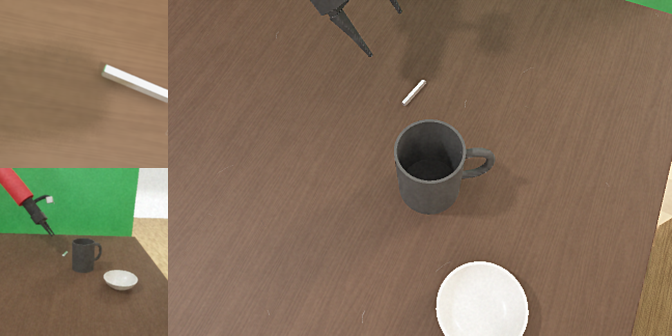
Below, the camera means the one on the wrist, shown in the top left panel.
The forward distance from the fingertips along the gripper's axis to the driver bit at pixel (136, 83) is 3 inches.
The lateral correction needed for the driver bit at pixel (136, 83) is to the right.
